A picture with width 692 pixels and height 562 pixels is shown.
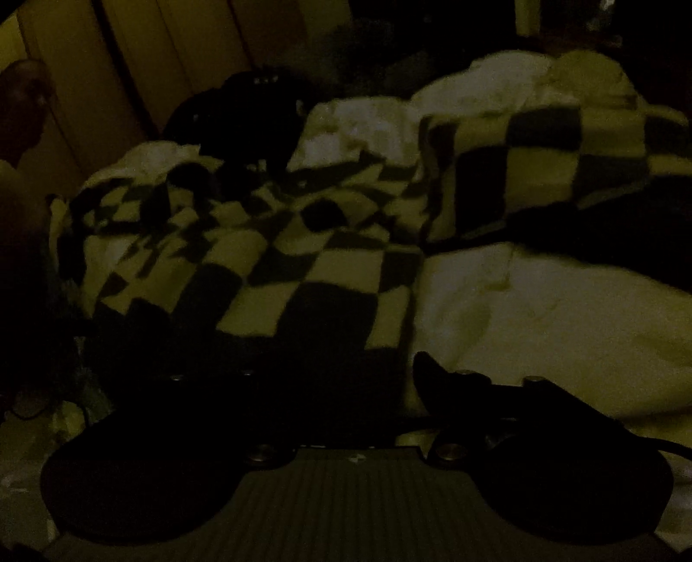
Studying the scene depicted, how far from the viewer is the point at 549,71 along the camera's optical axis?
63.2cm

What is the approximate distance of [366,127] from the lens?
0.551 metres

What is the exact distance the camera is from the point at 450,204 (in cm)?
25.3

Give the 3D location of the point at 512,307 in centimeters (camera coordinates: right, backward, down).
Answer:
(8.5, -16.0, 1.4)

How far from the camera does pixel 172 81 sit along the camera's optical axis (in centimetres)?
126.0

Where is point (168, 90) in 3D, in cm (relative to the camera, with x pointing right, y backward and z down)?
(-97.7, -126.5, -99.3)

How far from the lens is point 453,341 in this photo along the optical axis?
161mm

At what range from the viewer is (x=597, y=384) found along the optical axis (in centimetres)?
10.5

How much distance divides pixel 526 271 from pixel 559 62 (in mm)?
888

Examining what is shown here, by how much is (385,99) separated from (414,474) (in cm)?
74.7

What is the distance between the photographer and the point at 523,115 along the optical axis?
0.613ft

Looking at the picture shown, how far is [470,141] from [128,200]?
1.587 feet

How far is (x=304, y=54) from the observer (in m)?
0.664

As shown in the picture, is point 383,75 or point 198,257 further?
point 383,75

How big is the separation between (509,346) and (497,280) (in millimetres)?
52

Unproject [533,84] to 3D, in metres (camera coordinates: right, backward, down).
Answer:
(0.454, -0.625, -0.502)

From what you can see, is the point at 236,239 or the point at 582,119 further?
the point at 236,239

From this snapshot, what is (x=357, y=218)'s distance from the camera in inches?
12.73

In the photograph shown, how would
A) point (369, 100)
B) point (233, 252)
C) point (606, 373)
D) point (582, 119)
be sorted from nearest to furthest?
point (606, 373) → point (582, 119) → point (233, 252) → point (369, 100)

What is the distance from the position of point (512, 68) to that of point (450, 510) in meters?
0.993

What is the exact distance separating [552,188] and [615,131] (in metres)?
0.068

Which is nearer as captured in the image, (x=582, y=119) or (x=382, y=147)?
(x=582, y=119)

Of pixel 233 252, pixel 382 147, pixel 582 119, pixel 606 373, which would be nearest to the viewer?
pixel 606 373
